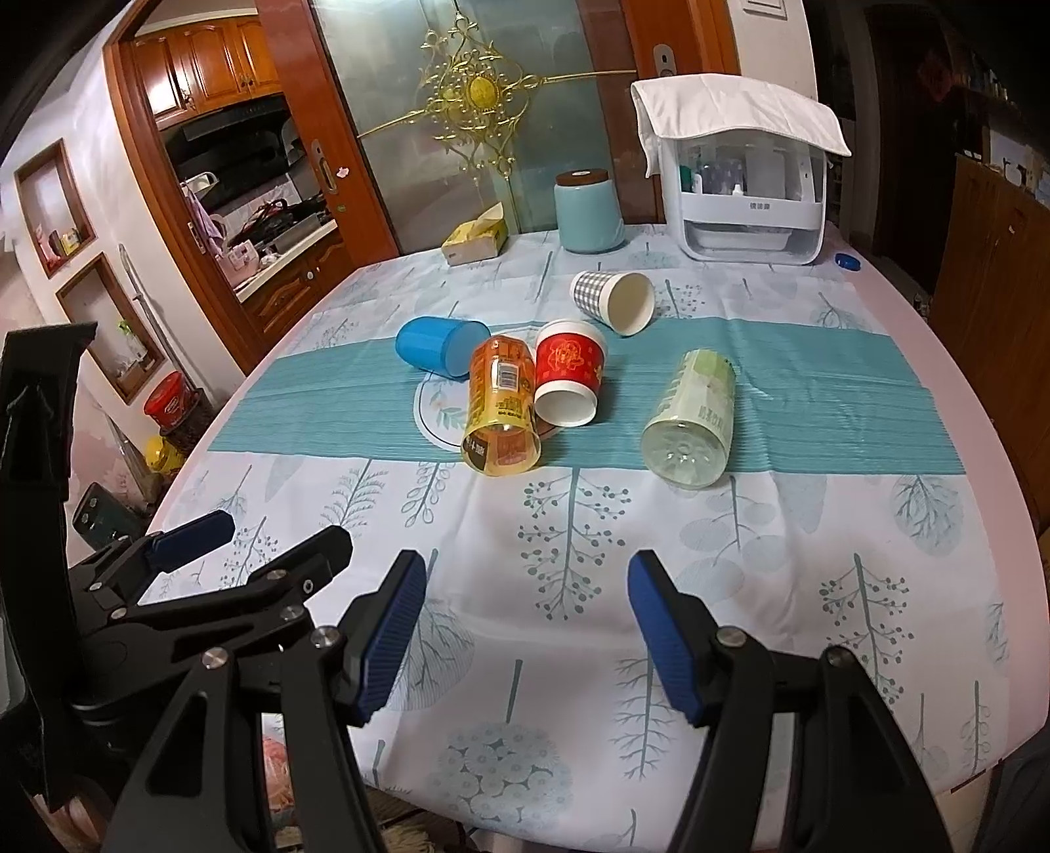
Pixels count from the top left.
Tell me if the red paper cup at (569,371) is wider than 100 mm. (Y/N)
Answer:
N
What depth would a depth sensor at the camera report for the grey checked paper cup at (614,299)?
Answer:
~403 mm
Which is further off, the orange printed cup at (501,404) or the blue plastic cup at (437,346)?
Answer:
The blue plastic cup
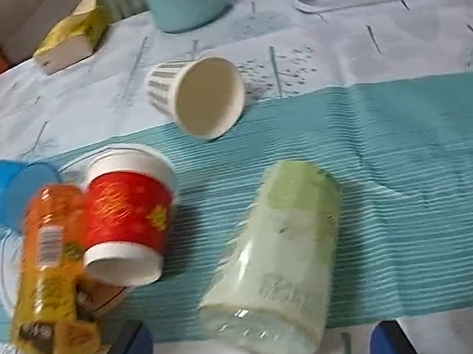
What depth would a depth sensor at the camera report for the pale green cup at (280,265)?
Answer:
~191 mm
